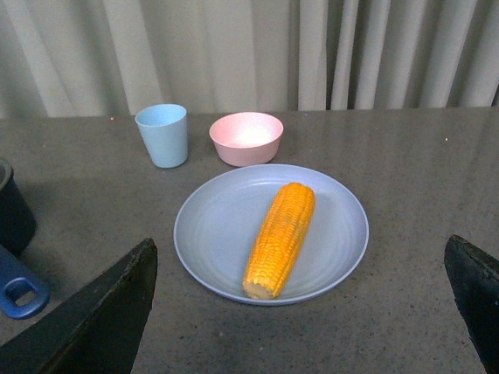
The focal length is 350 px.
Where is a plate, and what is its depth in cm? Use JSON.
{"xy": [219, 220], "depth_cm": 43.6}
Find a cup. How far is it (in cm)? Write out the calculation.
Location: (161, 148)
Edges: (160, 104), (162, 167)
Size in pixels = √((162 − 160)² + (167 − 104)²) = 63 px
Real size ≈ 10.1 cm
Distance = focal length × real size / size in pixels = 350 × 10.1 / 63 = 56.1 cm
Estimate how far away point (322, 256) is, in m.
0.384
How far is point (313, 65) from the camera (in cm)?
65.3
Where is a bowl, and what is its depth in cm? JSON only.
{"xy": [246, 137], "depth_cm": 60.0}
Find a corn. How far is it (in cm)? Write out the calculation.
Location: (281, 236)
Edges: (258, 234), (300, 250)
Size in pixels = √((300 − 258)² + (250 − 234)²) = 45 px
Real size ≈ 4.6 cm
Distance = focal length × real size / size in pixels = 350 × 4.6 / 45 = 35.8 cm
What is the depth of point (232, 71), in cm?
65.9
